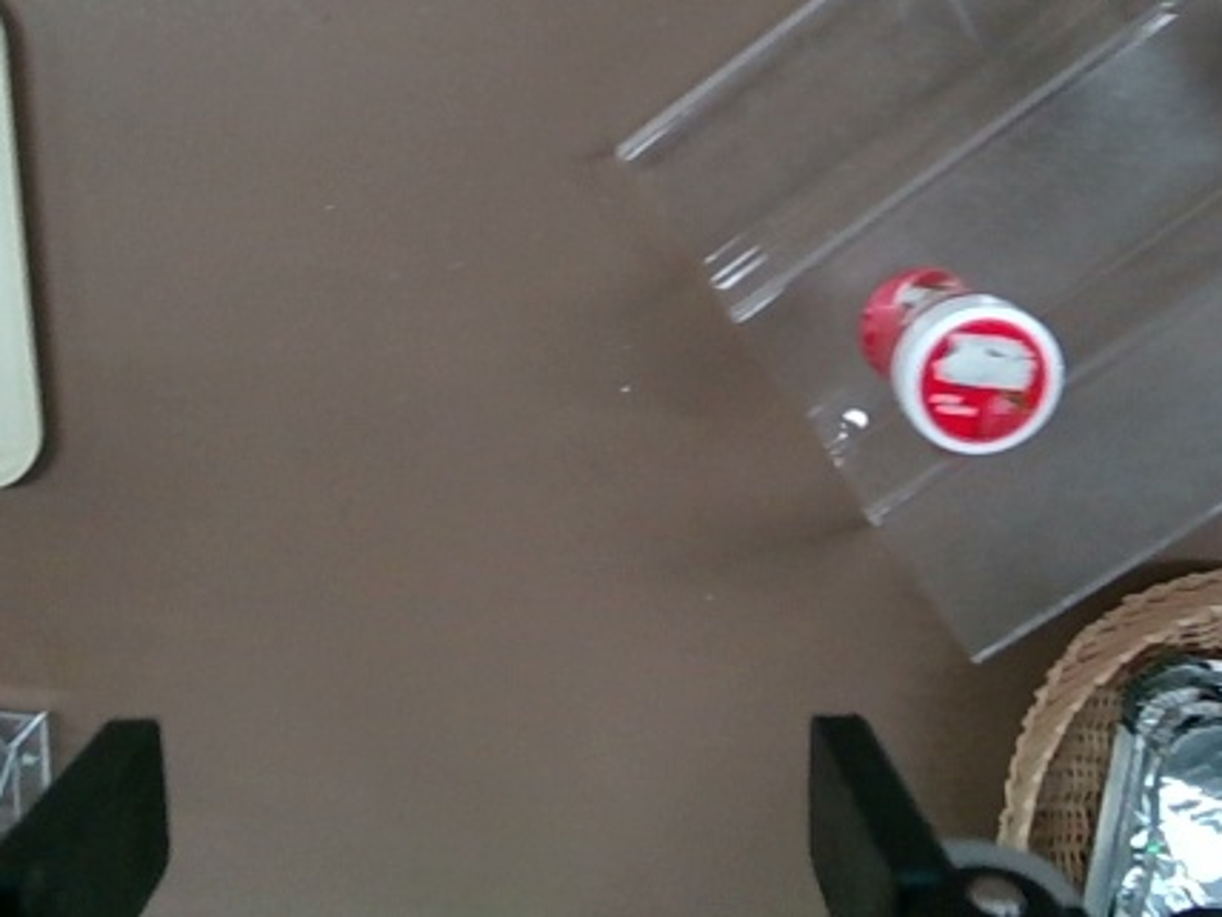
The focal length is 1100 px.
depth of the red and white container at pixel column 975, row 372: 14.9 in
